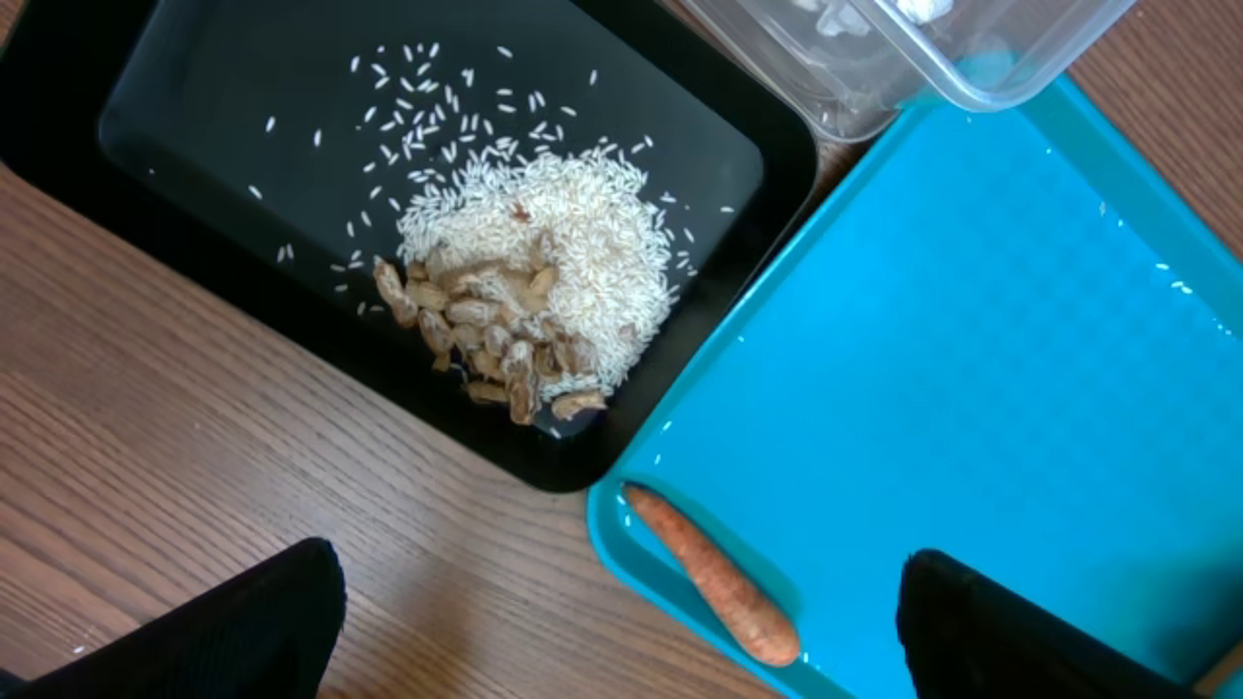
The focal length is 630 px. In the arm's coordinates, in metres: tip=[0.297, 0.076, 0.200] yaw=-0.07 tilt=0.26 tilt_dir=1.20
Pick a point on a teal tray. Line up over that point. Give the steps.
Teal tray: pixel (960, 389)
Spot straight below the gripper: (587, 336)
Offset right in the image ≈ 0.185 m
Offset up in the image ≈ -0.029 m
Image right, in the arm's axes = (cos(yaw), sin(yaw)) = (cos(-0.07), sin(-0.07)) = (0.998, -0.070)
Image up, in the arm's axes = (-sin(yaw), cos(yaw)) = (0.070, 0.998)
Move = offset right × image right + offset up × image up = 0.185 × (0.998, -0.070) + (-0.029) × (0.070, 0.998) = (0.183, -0.042) m
Goal = tip + move = (0.297, 0.076) + (0.183, -0.042) = (0.480, 0.034) m
Length of the move = √(0.183² + (-0.042)²) = 0.188 m
Already lined up (within 0.02 m)? 0.188 ≥ 0.02, so no
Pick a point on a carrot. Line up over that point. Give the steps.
Carrot: pixel (758, 622)
Spot straight below the gripper: (587, 336)
Offset right in the image ≈ 0.082 m
Offset up in the image ≈ -0.139 m
Image right, in the arm's axes = (cos(yaw), sin(yaw)) = (cos(-0.07), sin(-0.07)) = (0.998, -0.070)
Image up, in the arm's axes = (-sin(yaw), cos(yaw)) = (0.070, 0.998)
Move = offset right × image right + offset up × image up = 0.082 × (0.998, -0.070) + (-0.139) × (0.070, 0.998) = (0.072, -0.144) m
Goal = tip + move = (0.297, 0.076) + (0.072, -0.144) = (0.369, -0.068) m
Length of the move = √(0.072² + (-0.144)²) = 0.161 m
Already lined up (within 0.02 m)? 0.161 ≥ 0.02, so no
